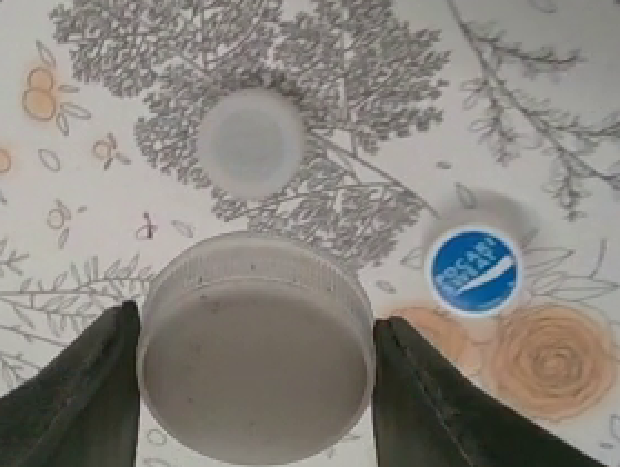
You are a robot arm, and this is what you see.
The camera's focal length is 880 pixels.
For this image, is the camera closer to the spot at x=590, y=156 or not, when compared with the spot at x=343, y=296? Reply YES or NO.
NO
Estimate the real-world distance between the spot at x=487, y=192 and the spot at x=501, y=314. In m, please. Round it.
0.04 m
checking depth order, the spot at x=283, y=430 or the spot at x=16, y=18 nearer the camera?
the spot at x=283, y=430
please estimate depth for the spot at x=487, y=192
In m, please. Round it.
0.26 m
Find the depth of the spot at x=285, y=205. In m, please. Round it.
0.27 m
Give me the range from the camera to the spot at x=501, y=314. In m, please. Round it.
0.27 m
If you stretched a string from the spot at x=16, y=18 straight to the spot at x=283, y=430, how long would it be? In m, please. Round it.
0.18 m
